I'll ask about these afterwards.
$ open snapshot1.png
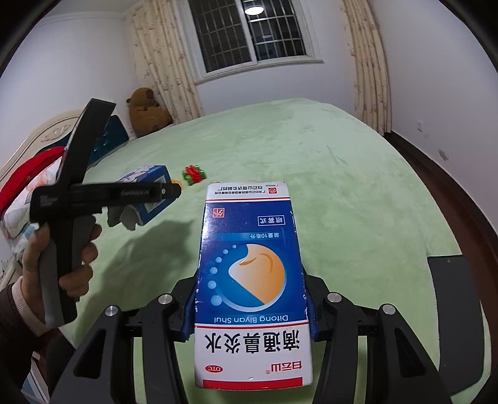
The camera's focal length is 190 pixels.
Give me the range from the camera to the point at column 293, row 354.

About 0.2 feet.

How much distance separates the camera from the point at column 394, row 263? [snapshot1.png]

About 0.4 feet.

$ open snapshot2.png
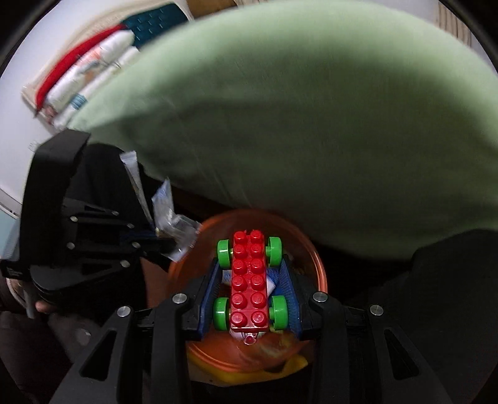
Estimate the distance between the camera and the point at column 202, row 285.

About 0.3 feet.

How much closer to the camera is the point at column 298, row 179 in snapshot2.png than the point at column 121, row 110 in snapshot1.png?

4.8 feet.

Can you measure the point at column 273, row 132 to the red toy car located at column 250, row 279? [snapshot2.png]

About 0.3 feet.

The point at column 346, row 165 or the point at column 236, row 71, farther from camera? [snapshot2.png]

The point at column 346, row 165.

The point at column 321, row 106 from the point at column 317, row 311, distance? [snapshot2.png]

About 0.3 feet.

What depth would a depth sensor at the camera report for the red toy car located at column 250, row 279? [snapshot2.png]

About 0.3 feet.

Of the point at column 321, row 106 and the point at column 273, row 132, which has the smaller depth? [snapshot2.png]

The point at column 321, row 106.

